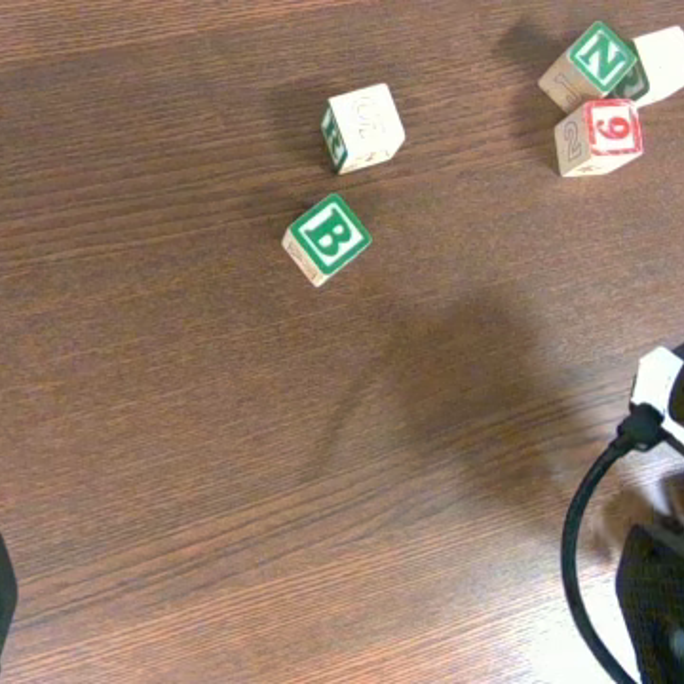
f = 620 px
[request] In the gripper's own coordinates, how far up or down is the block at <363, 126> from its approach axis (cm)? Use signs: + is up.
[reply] 3.5
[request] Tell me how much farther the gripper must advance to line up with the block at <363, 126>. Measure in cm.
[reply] 24.3
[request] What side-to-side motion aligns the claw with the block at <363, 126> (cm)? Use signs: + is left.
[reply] -2.1
